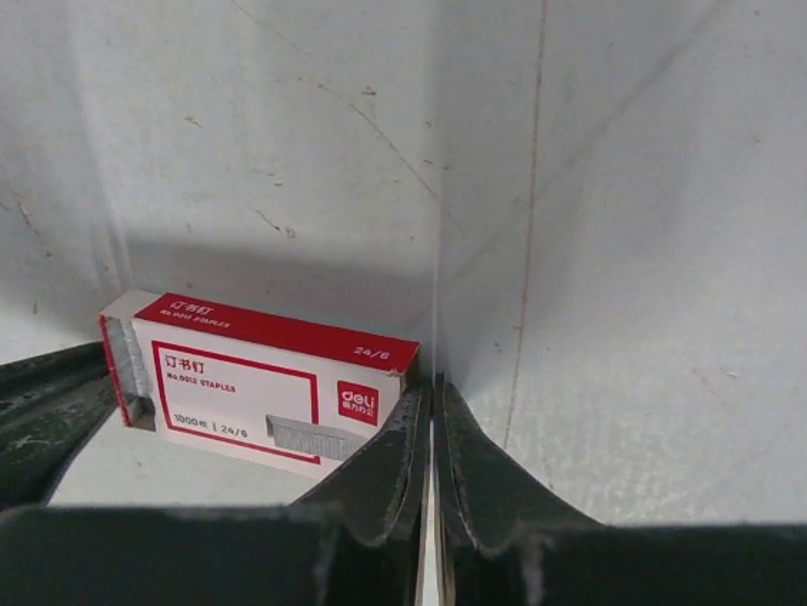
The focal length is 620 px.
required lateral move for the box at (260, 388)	Left
